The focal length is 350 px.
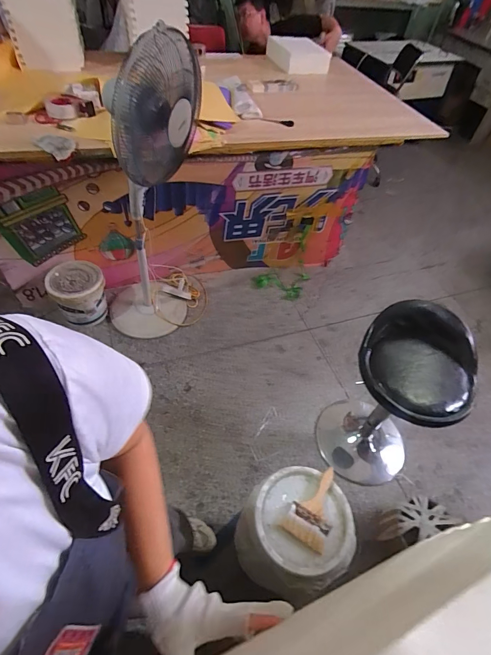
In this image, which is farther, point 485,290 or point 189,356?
point 485,290

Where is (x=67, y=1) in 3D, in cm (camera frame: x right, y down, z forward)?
(-79.5, -146.0, 158.6)

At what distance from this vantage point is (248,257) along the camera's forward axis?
2.04 metres

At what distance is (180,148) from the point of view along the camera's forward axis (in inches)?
46.04

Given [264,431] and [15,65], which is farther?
[15,65]

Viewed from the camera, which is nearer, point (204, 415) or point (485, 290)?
point (204, 415)

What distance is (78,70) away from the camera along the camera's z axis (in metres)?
1.75

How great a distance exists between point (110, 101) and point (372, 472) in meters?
1.67

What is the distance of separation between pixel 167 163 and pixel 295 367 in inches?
41.17

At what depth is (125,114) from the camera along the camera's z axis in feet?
3.79

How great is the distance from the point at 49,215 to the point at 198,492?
128.2 centimetres

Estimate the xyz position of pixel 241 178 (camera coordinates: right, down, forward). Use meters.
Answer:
(-0.019, -0.670, 1.596)

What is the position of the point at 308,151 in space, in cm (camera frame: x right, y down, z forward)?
(28.1, -78.1, 157.1)

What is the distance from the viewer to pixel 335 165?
66.21 inches

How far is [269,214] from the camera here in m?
1.83

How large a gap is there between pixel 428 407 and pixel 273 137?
1.23 meters

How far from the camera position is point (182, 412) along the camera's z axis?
1.52 m

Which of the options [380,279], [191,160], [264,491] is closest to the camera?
[264,491]

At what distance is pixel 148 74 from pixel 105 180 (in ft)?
1.59

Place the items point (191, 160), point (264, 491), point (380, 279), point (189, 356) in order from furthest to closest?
point (380, 279) → point (189, 356) → point (191, 160) → point (264, 491)

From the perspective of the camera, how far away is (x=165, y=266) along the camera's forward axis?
1.86m

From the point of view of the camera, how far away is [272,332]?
1850 millimetres

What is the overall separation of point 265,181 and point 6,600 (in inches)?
66.11
